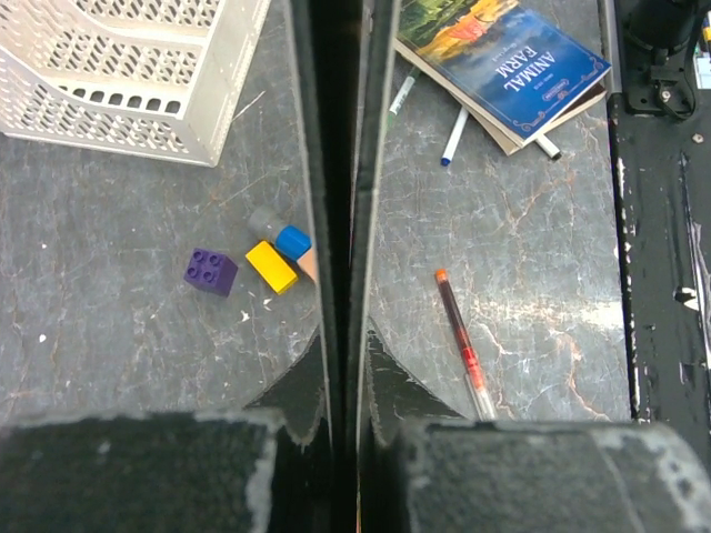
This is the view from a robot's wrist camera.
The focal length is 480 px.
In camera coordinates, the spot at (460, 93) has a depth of 47 cm.
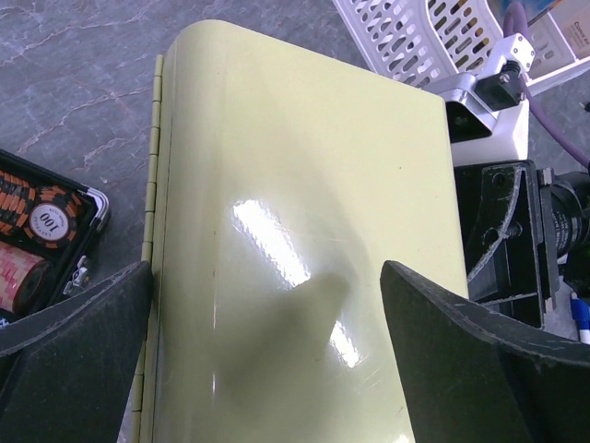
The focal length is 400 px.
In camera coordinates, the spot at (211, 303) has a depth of 14 cm.
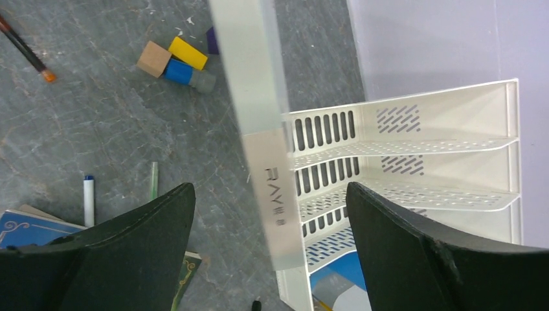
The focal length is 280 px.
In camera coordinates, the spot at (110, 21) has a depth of 34 cm.
